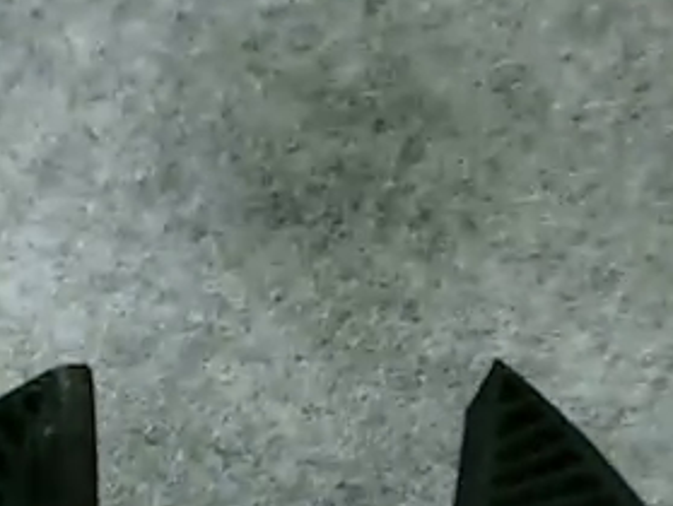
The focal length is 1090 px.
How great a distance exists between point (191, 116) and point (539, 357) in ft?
0.207

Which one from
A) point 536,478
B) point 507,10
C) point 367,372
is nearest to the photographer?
point 536,478

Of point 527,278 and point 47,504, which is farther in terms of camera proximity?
point 527,278

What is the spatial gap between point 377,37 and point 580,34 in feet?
0.081

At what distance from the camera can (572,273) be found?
15.9cm

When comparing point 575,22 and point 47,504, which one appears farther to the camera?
point 575,22

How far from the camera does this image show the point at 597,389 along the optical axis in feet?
0.558

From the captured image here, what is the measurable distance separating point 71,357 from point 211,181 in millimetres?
34

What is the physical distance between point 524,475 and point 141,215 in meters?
0.059

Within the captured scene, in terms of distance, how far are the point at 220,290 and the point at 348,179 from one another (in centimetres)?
2.3

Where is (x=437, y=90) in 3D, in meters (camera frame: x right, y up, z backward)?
(0.012, 0.020, -0.142)

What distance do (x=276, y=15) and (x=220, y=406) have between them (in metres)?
0.059

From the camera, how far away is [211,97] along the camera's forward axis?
13.6 cm

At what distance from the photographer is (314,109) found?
0.140m

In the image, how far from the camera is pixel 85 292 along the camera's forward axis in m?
0.147

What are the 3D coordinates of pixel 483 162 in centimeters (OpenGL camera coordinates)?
(1.9, 1.2, -14.8)

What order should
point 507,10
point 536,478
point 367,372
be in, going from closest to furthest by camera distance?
point 536,478, point 507,10, point 367,372

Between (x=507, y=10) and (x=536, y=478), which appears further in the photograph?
(x=507, y=10)

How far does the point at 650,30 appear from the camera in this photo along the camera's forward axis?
0.468 ft

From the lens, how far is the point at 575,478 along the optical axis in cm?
11.1

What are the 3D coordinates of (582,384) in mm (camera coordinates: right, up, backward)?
(35, -19, -169)

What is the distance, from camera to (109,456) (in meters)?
0.163

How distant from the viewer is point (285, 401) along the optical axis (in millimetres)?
162
